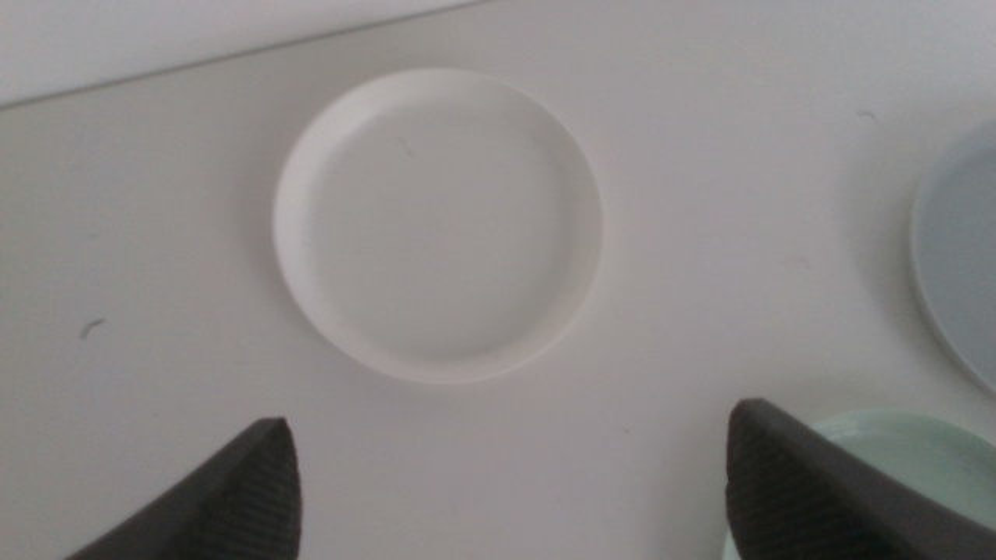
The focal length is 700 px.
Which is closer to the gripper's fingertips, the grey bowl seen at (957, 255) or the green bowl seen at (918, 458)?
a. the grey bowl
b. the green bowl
b. the green bowl
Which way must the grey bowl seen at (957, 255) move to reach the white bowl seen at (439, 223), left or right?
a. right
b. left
b. left
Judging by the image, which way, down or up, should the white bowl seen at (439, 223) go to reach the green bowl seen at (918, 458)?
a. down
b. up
a. down
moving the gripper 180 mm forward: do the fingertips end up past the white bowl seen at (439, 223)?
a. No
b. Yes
a. No
